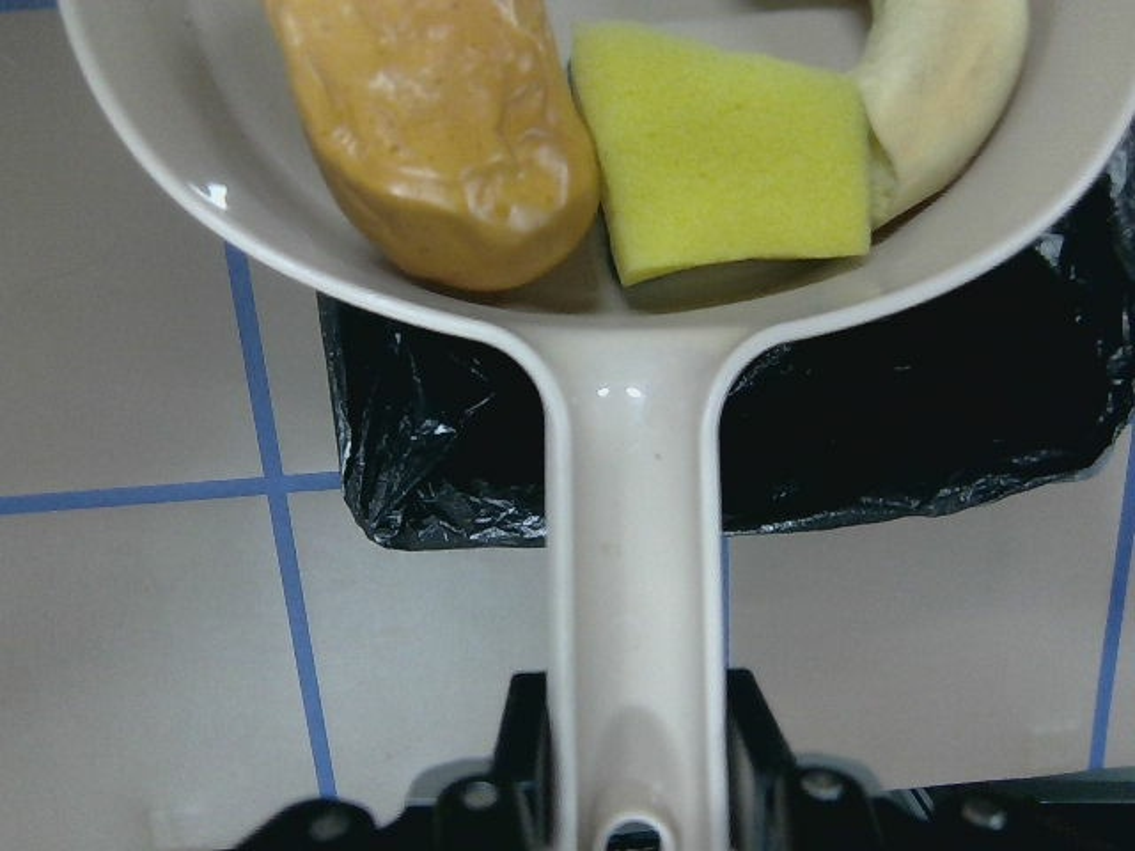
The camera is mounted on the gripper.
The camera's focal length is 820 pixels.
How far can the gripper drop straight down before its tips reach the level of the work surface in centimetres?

26.9 cm.

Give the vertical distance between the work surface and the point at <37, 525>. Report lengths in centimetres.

0.0 cm.

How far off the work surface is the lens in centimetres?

40.7 cm.

